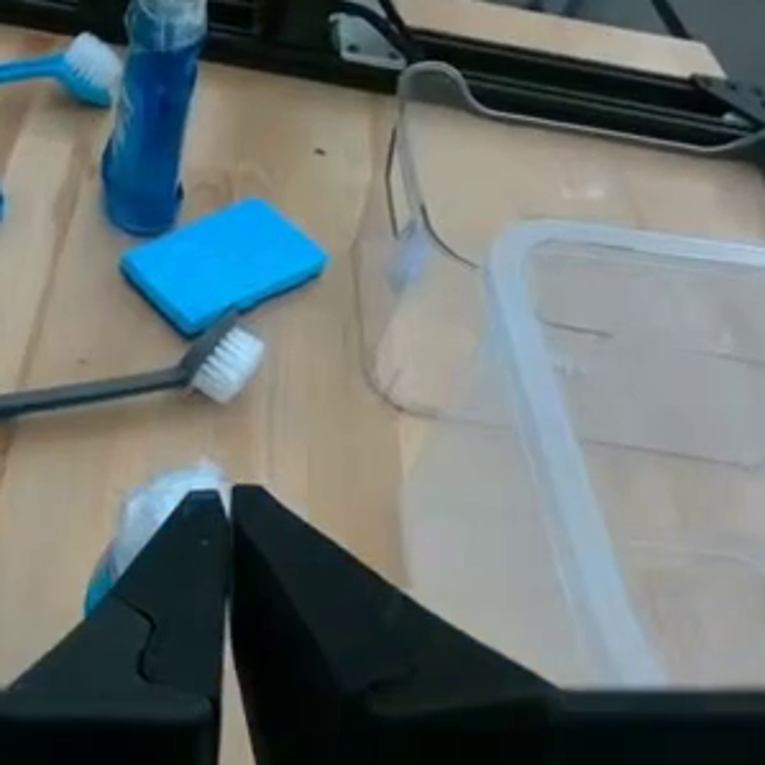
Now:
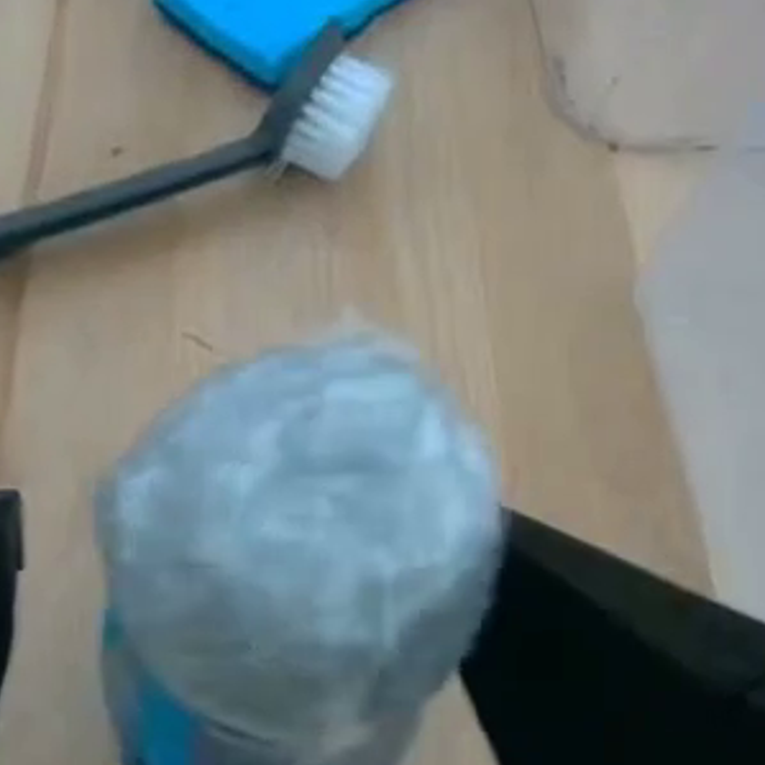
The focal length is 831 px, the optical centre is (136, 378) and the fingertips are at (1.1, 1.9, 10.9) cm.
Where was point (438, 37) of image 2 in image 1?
[300, 322]
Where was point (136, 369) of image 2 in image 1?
[80, 507]
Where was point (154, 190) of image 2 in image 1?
[105, 393]
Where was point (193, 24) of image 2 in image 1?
[144, 287]
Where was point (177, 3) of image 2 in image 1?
[135, 272]
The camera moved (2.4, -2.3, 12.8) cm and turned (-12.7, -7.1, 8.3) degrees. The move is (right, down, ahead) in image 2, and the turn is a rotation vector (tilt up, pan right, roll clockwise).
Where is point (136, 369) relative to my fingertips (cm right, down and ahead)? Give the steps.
Match in image 1: (80, 507)
Lens distortion: small
Corrected for the turn = (80, 507) rotated by (12.7, 7.1, -8.3) degrees = (189, 321)
Parallax in x = 189 - 136 = 53 px
Pixels from centre = 189 - 136 = 53 px
Depth = (focal length * move right - pixels from centre * move ahead) / parallax = (831 * 2.4 - 53 * 12.8) / 53 = (1994.4 - 678.4) / 53 = 1316 / 53 = 24.8 cm
Right of the camera = (x - centre x) * depth / focal length = (136 - 136) * 24.8 / 831 = 0.0 cm
Down from the camera = (y - centre y) * depth / focal length = (369 - 378) * 24.8 / 831 = -0.3 cm
From the fingertips = (right, down, depth) - fingertips = (0.0, -0.3, 24.8) - (1.1, 1.9, 10.9) = (-1.1, -2.2, 13.9) cm
Between the fingers? no
